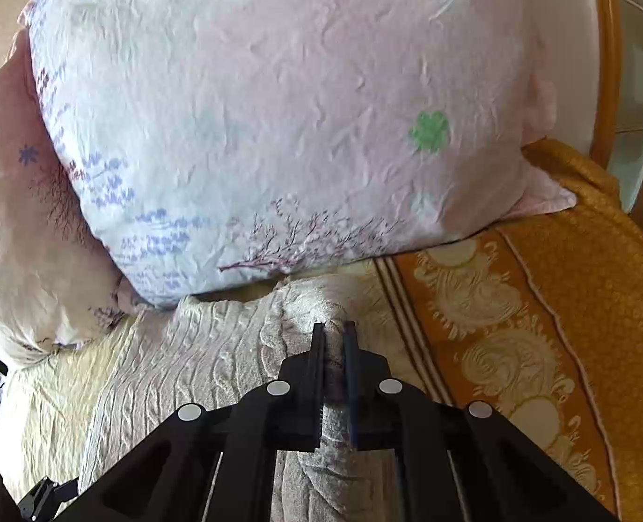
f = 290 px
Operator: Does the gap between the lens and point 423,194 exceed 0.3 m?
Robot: No.
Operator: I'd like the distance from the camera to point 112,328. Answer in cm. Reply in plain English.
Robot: The camera is separated from point 112,328 by 29.8 cm.
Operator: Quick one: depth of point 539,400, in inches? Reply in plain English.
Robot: The range from the camera to point 539,400 is 5.0 in.
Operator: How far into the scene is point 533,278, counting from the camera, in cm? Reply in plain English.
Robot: The z-distance from the camera to point 533,278 is 17.5 cm.
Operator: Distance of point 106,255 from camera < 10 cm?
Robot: No.
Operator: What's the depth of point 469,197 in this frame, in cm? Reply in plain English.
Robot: Point 469,197 lies at roughly 17.8 cm from the camera.
